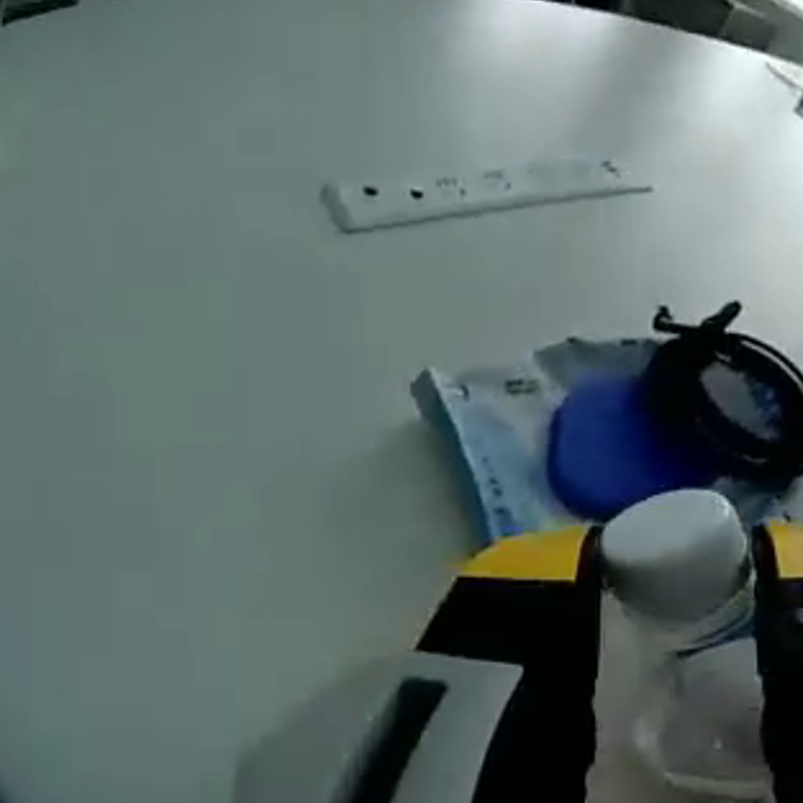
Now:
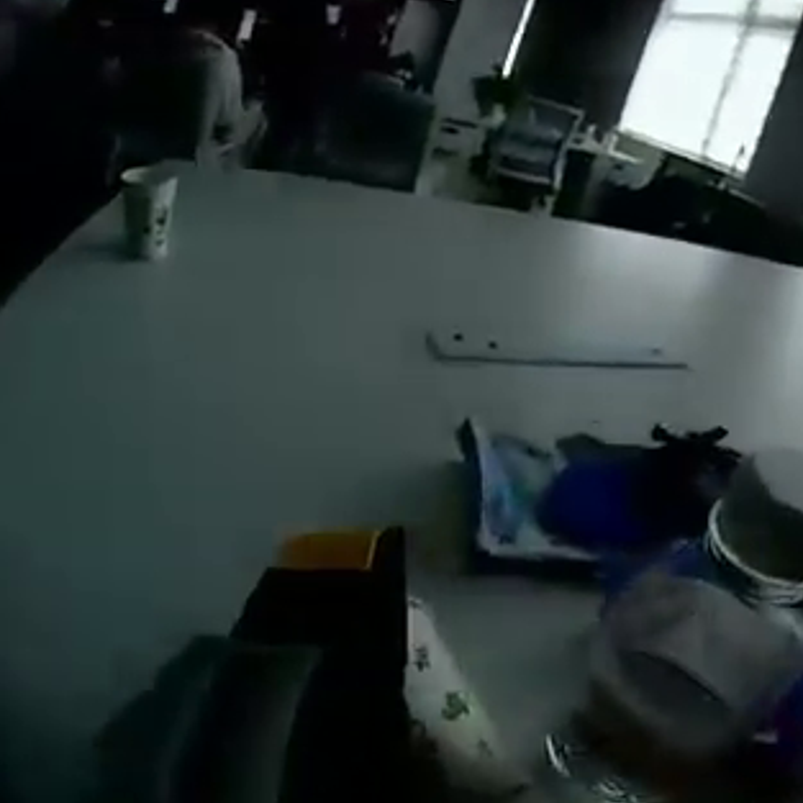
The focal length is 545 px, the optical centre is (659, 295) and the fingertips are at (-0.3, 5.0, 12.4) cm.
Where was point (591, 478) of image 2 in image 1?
[595, 410]
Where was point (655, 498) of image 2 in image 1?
[667, 418]
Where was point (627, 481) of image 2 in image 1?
[636, 402]
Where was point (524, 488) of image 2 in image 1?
[516, 445]
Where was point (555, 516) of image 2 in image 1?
[561, 476]
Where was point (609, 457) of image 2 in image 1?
[610, 370]
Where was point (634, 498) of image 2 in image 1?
[646, 425]
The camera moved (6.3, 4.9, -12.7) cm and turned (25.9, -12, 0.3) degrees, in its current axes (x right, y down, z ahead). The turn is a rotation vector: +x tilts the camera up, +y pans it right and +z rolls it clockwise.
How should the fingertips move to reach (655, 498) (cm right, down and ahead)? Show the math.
Same point in image 1: (667, 418)
Lens distortion: small
Without the rotation = (667, 418) rotated by (-25.9, 12, -0.3) degrees = (804, 740)
Parallax in y = 740 - 498 = 242 px
Pixels from centre = 740 - 295 = 445 px
Depth = (focal length * move down - pixels from centre * move ahead) / parallax = (545 * 4.9 - 445 * (-12.7)) / 242 = (2670.5 - (-5651.5)) / 242 = 8322 / 242 = 34.4 cm
Right of the camera ~ -0.3 cm
Down from the camera ~ 13.5 cm
Offset = (right, down, depth) - fingertips = (-0.3, 13.5, 34.4) - (-0.3, 5.0, 12.4) = (0.0, 8.5, 22.0) cm
Would the fingertips close on that exact spot? no
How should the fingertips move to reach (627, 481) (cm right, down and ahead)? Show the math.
Same point in image 1: (636, 402)
Lens distortion: small
Without the rotation = (636, 402) rotated by (-25.9, 12, -0.3) degrees = (763, 711)
Parallax in y = 711 - 481 = 230 px
Pixels from centre = 711 - 295 = 416 px
Depth = (focal length * move down - pixels from centre * move ahead) / parallax = (545 * 4.9 - 416 * (-12.7)) / 230 = (2670.5 - (-5283.2)) / 230 = 7953.7 / 230 = 34.6 cm
Right of the camera ~ -2.1 cm
Down from the camera ~ 12.3 cm
Offset = (right, down, depth) - fingertips = (-2.1, 12.3, 34.6) - (-0.3, 5.0, 12.4) = (-1.8, 7.3, 22.2) cm
Would the fingertips close on that exact spot? no
